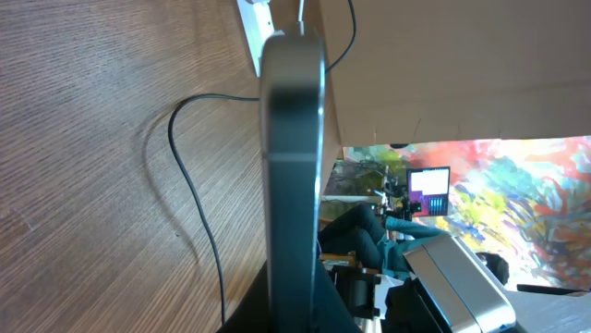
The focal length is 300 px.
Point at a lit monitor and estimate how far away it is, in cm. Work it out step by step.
Position in the image: (428, 189)
Edges: (408, 191), (448, 191)
Size in the image = 448 - 408 = 40 px
Real size ≈ 30.0 cm
Depth = focal length * real size / size in the image = 300 * 30.0 / 40 = 225.0 cm
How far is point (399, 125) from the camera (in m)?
0.871
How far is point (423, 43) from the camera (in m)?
0.737
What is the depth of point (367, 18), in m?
0.739
